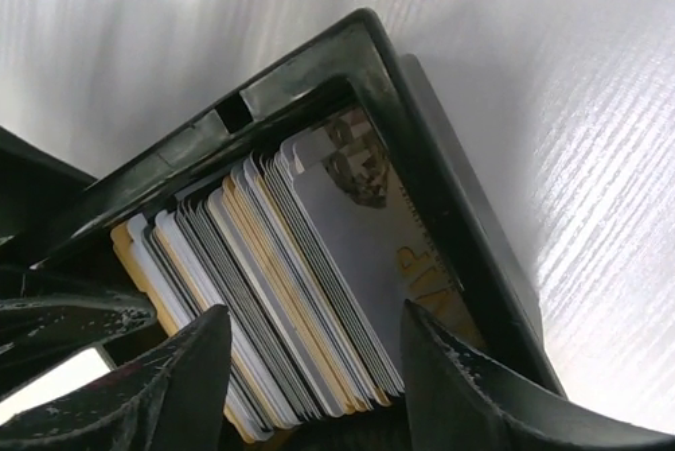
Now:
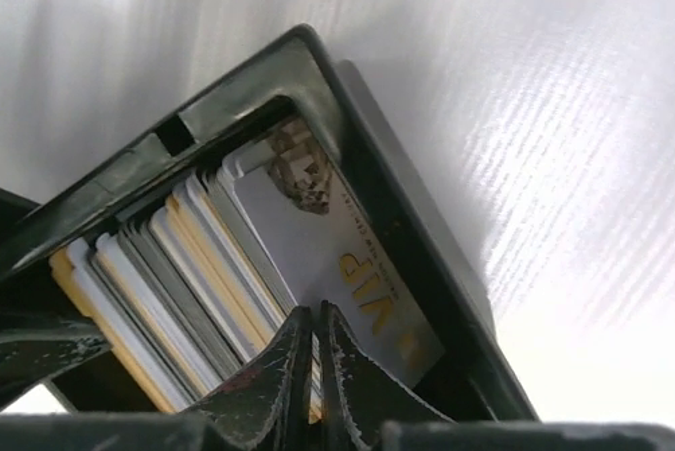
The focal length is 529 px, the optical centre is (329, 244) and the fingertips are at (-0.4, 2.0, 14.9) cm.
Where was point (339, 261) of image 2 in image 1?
[396, 254]
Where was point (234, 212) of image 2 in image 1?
[289, 198]
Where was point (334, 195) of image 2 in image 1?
[391, 189]
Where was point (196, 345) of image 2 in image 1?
[241, 324]
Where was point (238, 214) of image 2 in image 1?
[292, 201]
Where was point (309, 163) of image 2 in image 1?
[367, 157]
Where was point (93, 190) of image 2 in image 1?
[154, 163]
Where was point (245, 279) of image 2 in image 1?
[293, 264]
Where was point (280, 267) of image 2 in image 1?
[335, 257]
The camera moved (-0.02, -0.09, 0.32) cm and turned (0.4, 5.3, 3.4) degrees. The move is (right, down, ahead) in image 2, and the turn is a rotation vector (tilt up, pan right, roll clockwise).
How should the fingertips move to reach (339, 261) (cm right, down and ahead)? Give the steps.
In image 1: (396, 254)
Lens distortion: small
Without the rotation = (396, 254) rotated by (-0.4, -5.3, -3.4) degrees = (347, 255)
Shift in x = 347 - 339 = 8 px, too small to triangulate
Estimated depth ~ 15.1 cm
Right of the camera = (x - centre x) * depth / focal length = (339 - 329) * 15.1 / 529 = 0.3 cm
Down from the camera = (y - centre y) * depth / focal length = (261 - 244) * 15.1 / 529 = 0.5 cm
Offset = (right, down, depth) - fingertips = (0.3, 0.5, 15.1) - (-0.4, 2.0, 14.9) = (0.7, -1.5, 0.2) cm
Would closing now pinch that exact spot? maybe
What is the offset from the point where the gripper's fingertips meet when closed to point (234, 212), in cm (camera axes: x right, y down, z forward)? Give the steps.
In image 1: (289, 198)
Lens distortion: small
Without the rotation = (289, 198) rotated by (-0.4, -5.3, -3.4) degrees = (237, 205)
Shift in y = 205 - 212 = -7 px, too small to triangulate
Estimated depth ~ 14.6 cm
Right of the camera = (x - centre x) * depth / focal length = (234 - 329) * 14.6 / 529 = -2.6 cm
Down from the camera = (y - centre y) * depth / focal length = (212 - 244) * 14.6 / 529 = -0.9 cm
Offset = (right, down, depth) - fingertips = (-2.6, -0.9, 14.6) - (-0.4, 2.0, 14.9) = (-2.2, -2.9, -0.3) cm
Would closing now pinch that exact spot? no
